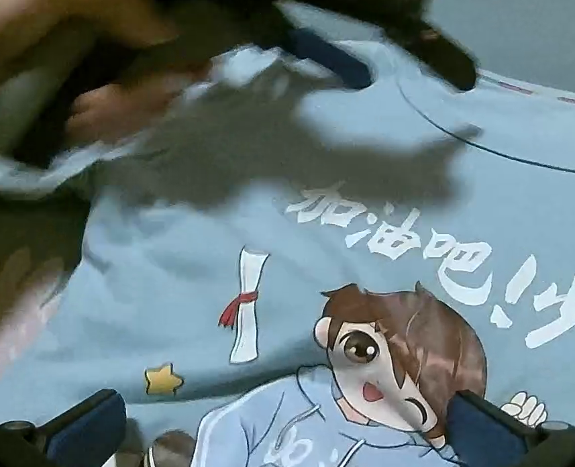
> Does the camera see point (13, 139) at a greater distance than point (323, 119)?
nope
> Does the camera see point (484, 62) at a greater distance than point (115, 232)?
yep
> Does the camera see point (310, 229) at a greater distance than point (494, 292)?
yep
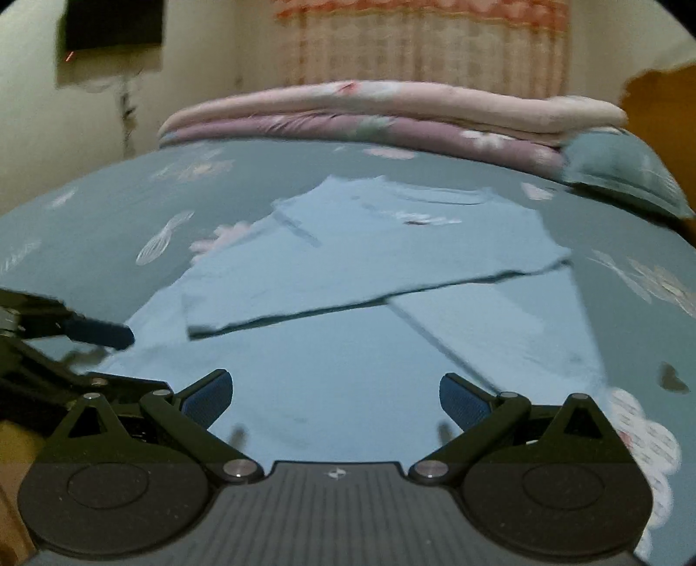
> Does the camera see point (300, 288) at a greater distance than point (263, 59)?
nope
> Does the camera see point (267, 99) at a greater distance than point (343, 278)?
yep
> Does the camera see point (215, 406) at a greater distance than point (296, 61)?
nope
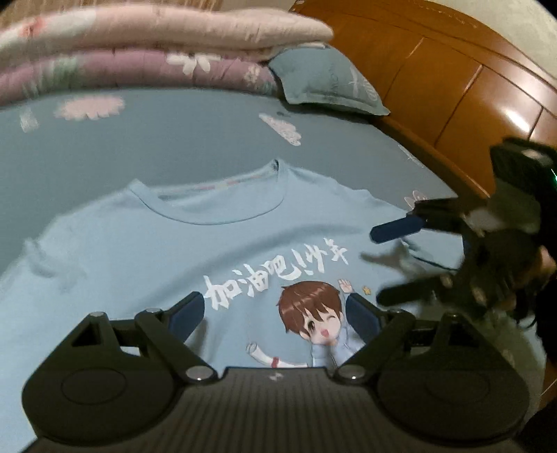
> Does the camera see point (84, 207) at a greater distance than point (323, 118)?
nope
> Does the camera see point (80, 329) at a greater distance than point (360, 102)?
nope
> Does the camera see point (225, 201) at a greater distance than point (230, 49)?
nope
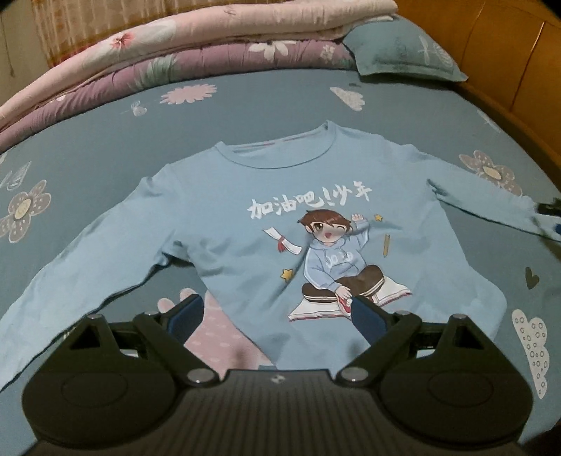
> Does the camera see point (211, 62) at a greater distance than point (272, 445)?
yep
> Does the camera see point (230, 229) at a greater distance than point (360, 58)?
nope
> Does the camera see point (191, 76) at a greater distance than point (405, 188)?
yep
